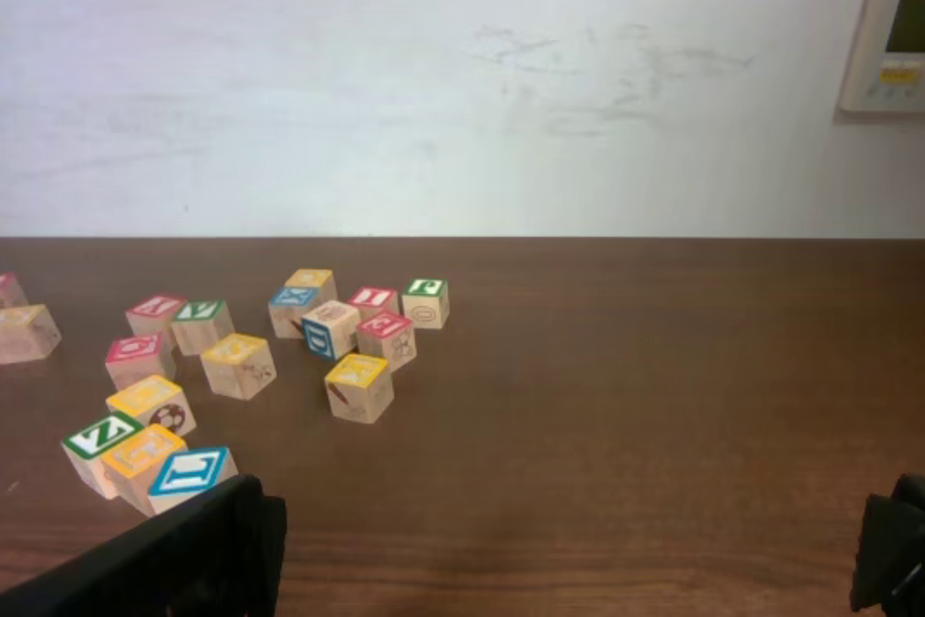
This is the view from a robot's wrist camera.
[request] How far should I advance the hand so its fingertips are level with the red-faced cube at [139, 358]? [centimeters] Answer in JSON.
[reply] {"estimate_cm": 24}
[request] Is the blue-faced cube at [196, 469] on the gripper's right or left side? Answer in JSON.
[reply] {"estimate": "left"}
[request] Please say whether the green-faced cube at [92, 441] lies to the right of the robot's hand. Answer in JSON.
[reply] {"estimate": false}
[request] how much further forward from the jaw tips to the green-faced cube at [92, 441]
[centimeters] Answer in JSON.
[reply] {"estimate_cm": 17}
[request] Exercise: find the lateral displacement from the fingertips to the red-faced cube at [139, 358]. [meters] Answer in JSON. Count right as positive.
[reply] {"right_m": -0.27}
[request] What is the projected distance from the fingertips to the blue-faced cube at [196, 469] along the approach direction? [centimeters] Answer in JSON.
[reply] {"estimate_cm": 15}
